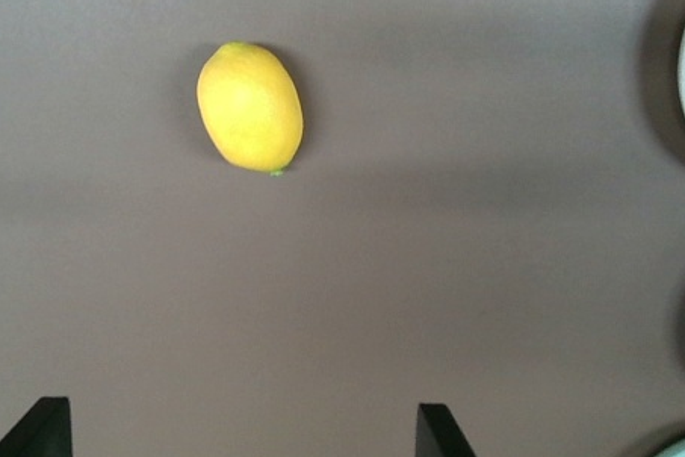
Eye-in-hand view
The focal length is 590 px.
1. Say the depth of the lemon. Tell me briefly.
About 0.352 metres.
2. Estimate the lemon's real width, not how big it looks in the image. Tell me briefly.
Around 0.061 metres, I'd say.
3. What length does the lemon have? Tell me briefly.
0.087 metres or so.
